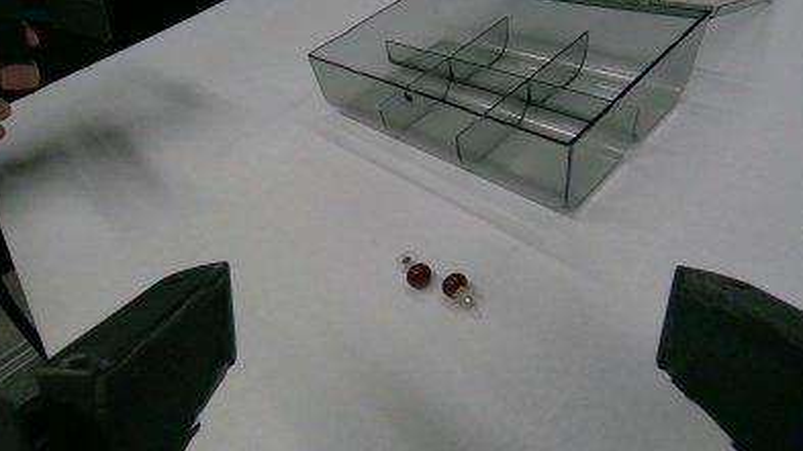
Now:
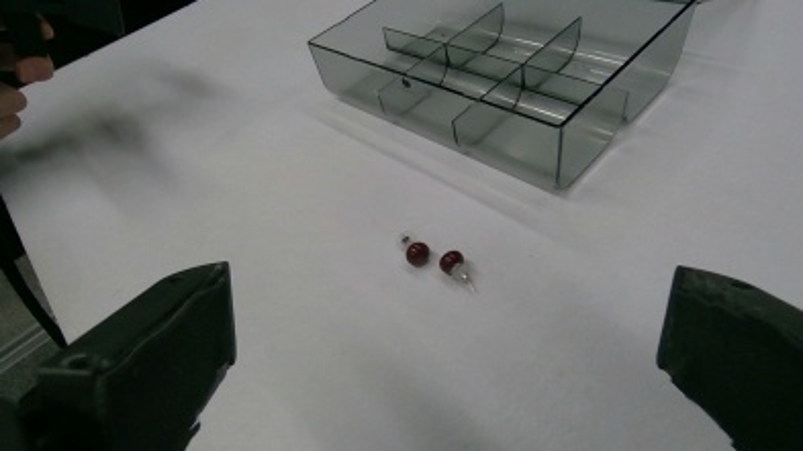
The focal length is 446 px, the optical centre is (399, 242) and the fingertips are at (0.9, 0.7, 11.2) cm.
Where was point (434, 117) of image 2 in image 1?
[437, 132]
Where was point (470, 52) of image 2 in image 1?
[475, 66]
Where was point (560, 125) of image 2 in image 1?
[570, 143]
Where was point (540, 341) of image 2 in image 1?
[547, 371]
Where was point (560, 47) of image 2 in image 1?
[567, 62]
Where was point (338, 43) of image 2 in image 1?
[338, 56]
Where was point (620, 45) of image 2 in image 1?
[627, 60]
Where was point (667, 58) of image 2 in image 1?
[678, 73]
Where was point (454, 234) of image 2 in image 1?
[457, 255]
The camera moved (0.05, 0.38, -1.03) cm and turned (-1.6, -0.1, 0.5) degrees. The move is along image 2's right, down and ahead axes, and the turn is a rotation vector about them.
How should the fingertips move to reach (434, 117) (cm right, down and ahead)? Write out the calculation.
Match in image 1: (437, 132)
Lens distortion: small
Without the rotation = (437, 132) rotated by (1.6, 0.1, -0.5) degrees = (437, 118)
Disparity in x = 437 − 434 = 3 px, too small to triangulate
Depth by eye ≈ 23.9 cm
Right of the camera = (x − centre x) × depth / focal length = (434 − 399) × 23.9 / 446 = 1.9 cm
Down from the camera = (y − centre y) × depth / focal length = (117 − 242) × 23.9 / 446 = -6.7 cm
From the fingertips = (right, down, depth) − fingertips = (1.9, -6.7, 23.9) − (0.9, 0.7, 11.2) = (1.0, -7.4, 12.7) cm
Between the fingers? no
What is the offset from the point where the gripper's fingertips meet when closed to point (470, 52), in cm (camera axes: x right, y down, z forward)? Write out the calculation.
Match in image 1: (475, 66)
Lens distortion: small
Without the rotation = (475, 66) rotated by (1.6, 0.1, -0.5) degrees = (475, 51)
Disparity in x = 475 − 470 = 5 px, too small to triangulate
Depth by eye ≈ 28.8 cm
Right of the camera = (x − centre x) × depth / focal length = (470 − 399) × 28.8 / 446 = 4.6 cm
Down from the camera = (y − centre y) × depth / focal length = (52 − 242) × 28.8 / 446 = -12.3 cm
From the fingertips = (right, down, depth) − fingertips = (4.6, -12.3, 28.8) − (0.9, 0.7, 11.2) = (3.7, -13.0, 17.6) cm
Between the fingers? no
